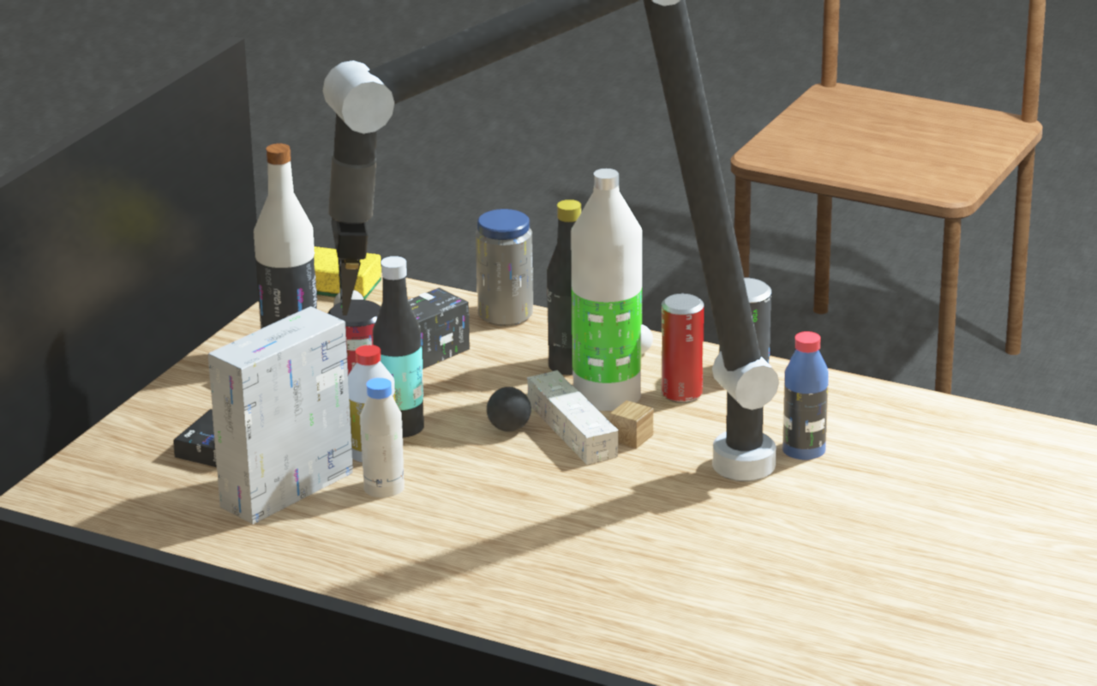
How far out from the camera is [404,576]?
10.532 ft

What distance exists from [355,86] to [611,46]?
141.60 inches

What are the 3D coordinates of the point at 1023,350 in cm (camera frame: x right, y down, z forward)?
(87.4, 1.3, 512.0)

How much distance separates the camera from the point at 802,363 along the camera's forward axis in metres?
3.387

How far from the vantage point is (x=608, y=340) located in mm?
3510

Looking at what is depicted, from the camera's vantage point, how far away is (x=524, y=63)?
6417 mm

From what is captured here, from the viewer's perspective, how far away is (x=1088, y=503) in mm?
3334

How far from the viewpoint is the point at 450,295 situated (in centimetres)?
369.4

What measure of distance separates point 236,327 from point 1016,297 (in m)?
1.798

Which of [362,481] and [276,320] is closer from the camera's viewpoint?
[362,481]

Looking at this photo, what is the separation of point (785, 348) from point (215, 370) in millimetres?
2054

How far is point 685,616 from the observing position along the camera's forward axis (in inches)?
123.16

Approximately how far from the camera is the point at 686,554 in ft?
10.646

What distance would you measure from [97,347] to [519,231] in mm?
582

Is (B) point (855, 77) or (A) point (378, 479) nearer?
(A) point (378, 479)

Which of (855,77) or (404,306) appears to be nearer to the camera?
(404,306)

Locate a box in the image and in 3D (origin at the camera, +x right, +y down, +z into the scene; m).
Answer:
[281, 414], at (-0.316, 0.085, 3.295)

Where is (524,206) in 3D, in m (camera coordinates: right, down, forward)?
(-0.050, -0.281, 5.716)
